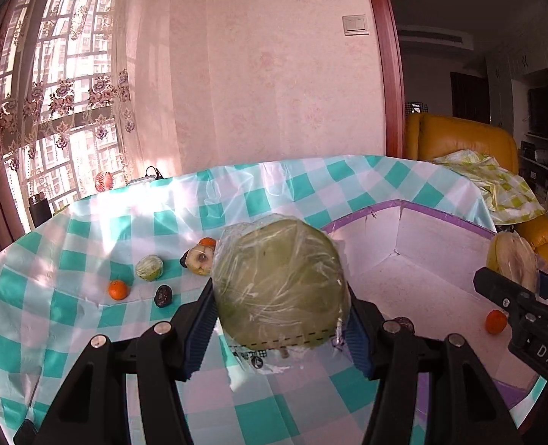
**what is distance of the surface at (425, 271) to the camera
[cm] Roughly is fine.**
36 cm

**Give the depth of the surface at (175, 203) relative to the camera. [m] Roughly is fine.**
0.49 m

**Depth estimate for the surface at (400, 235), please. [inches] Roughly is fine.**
16 in

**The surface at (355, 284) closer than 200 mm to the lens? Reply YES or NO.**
NO

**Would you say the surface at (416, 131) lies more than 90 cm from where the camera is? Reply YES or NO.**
YES

